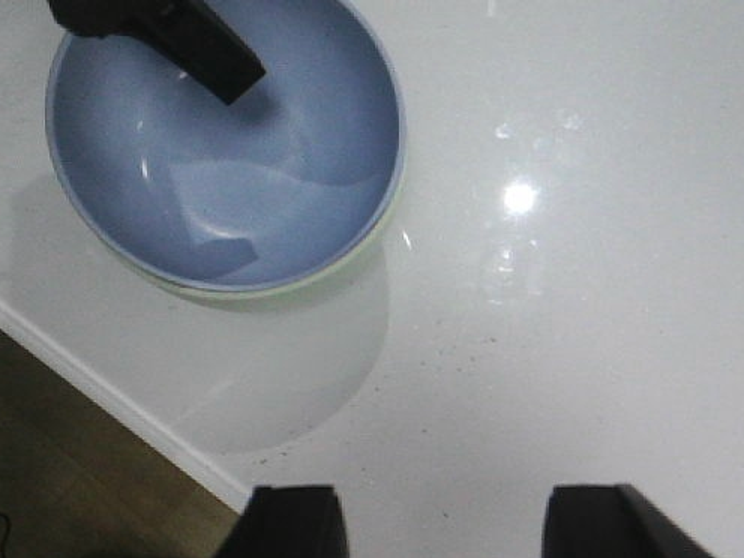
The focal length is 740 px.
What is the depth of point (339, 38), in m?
0.319
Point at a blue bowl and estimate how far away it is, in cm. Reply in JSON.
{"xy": [243, 198], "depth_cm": 34.7}
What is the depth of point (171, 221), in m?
0.332
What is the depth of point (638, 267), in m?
0.352
